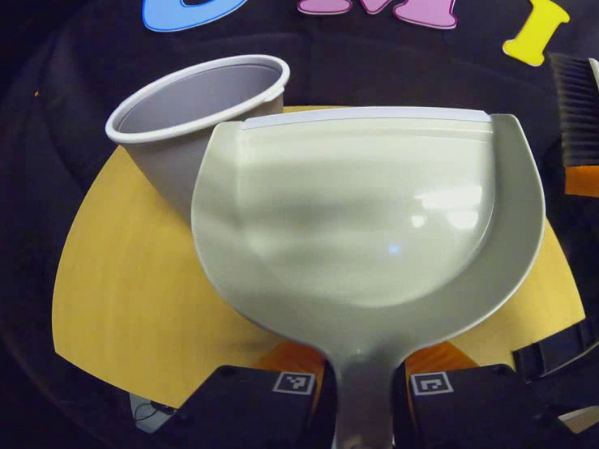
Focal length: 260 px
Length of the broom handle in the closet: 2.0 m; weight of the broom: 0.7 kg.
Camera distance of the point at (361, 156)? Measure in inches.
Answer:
5.1 inches.
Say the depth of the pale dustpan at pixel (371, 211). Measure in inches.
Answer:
5.2 inches.
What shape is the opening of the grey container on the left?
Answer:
The container's opening is round, looking like an oval from this angle.
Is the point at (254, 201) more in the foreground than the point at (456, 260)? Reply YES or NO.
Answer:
NO.
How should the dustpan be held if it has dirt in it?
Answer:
Keep it level by the handle.
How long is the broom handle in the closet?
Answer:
2.0 m
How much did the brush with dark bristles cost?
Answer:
Can't tell from the photo.
